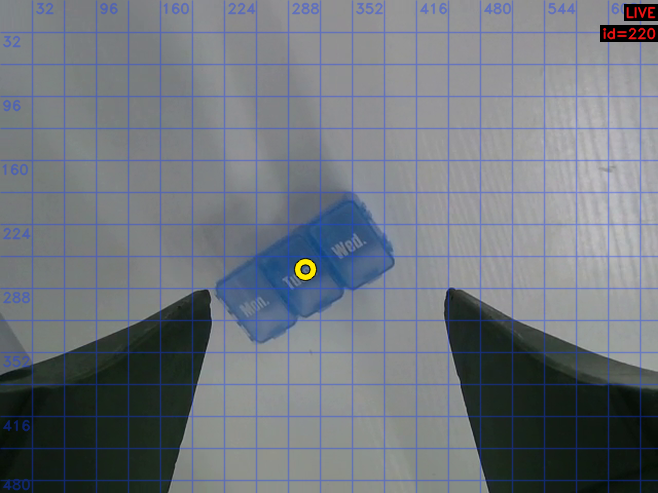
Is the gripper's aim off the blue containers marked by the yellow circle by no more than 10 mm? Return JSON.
{"result": false}

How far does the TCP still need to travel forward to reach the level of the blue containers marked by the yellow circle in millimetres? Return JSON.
{"result_mm": 32}

